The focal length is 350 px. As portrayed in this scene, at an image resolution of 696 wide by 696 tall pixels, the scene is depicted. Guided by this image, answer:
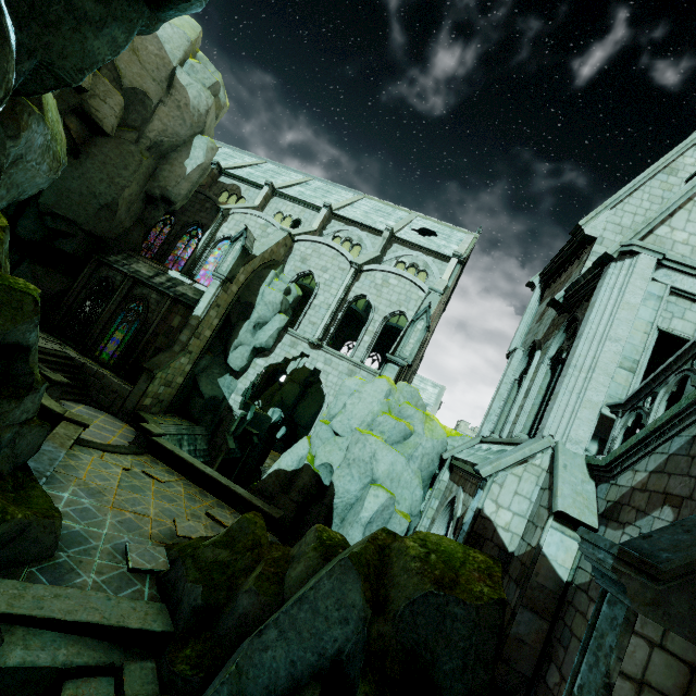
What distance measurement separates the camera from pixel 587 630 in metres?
3.42

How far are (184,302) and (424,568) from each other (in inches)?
806

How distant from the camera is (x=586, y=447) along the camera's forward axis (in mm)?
7789

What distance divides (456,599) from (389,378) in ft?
40.0

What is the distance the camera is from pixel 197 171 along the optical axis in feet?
81.0

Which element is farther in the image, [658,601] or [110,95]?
[110,95]

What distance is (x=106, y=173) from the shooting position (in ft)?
70.3

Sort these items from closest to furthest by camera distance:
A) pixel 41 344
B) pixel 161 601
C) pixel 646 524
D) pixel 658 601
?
pixel 658 601 < pixel 646 524 < pixel 161 601 < pixel 41 344

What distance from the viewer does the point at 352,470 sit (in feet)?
48.0

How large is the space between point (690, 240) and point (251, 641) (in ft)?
43.3

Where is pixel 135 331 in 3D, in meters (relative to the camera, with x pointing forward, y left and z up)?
(21.66, 13.23, 1.05)

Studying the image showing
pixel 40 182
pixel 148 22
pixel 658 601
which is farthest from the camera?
pixel 40 182

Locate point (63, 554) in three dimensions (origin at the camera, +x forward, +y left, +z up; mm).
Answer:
(8031, 6563, -4756)

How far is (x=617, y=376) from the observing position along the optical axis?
8.13 m

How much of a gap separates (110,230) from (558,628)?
2869 cm

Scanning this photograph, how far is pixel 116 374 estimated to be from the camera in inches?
816

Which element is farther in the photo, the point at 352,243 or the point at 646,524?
the point at 352,243

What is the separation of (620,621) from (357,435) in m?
12.6

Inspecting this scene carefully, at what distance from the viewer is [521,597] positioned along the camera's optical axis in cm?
659

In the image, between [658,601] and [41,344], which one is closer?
[658,601]

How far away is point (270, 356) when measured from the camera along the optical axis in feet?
79.2

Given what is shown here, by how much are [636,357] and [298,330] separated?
19.4m

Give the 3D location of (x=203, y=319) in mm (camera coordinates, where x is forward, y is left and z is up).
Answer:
(20734, 8585, 1717)
